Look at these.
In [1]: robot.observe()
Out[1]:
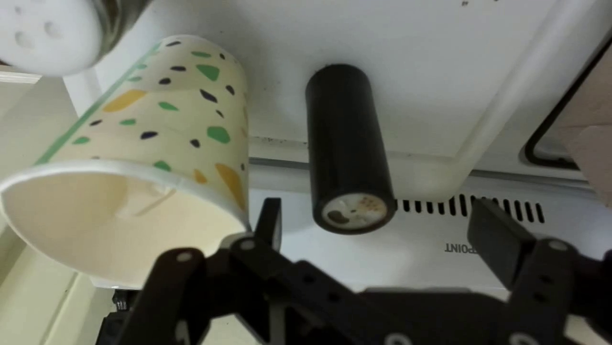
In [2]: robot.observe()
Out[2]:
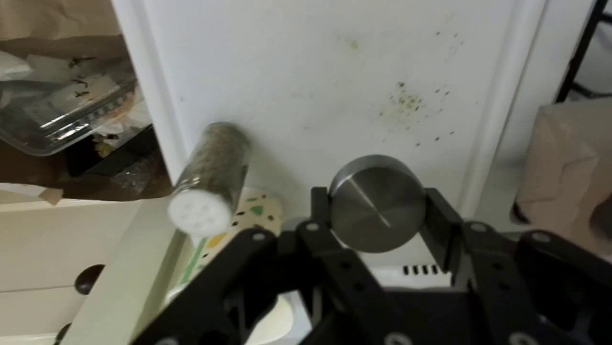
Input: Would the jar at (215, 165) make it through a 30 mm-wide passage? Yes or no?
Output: No.
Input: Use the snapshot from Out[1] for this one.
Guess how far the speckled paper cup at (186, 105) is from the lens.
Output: 145 mm.
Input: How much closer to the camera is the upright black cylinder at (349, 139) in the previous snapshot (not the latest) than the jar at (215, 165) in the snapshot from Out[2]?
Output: 67 mm.
